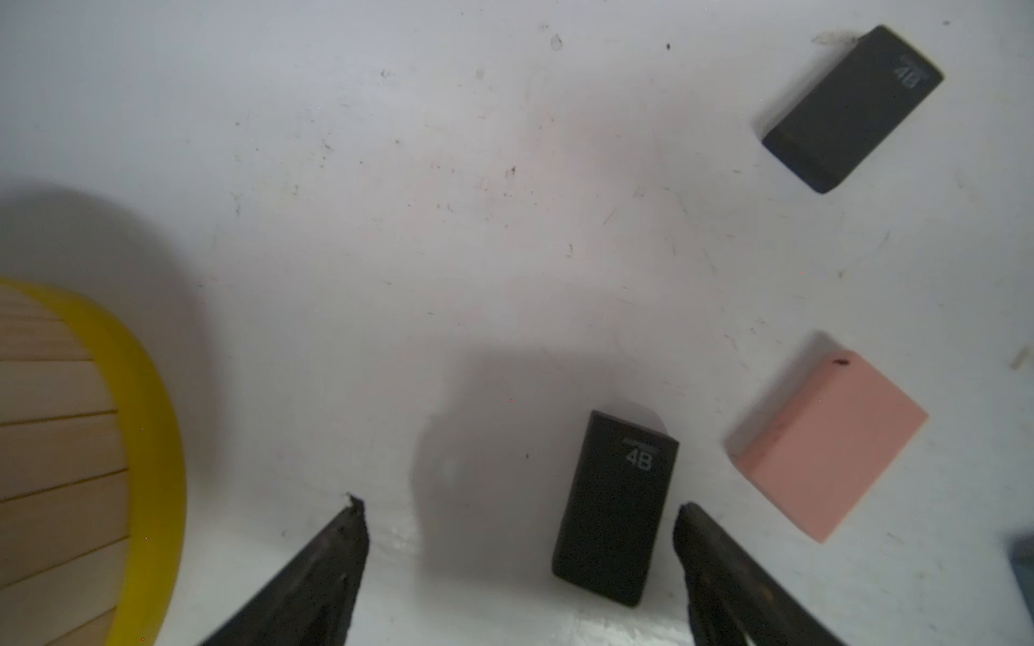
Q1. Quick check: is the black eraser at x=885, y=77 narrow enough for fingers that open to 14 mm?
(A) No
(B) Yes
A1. A

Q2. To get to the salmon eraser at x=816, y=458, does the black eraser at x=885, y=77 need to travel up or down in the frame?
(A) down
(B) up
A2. A

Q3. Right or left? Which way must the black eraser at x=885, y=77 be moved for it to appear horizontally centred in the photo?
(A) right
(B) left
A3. B

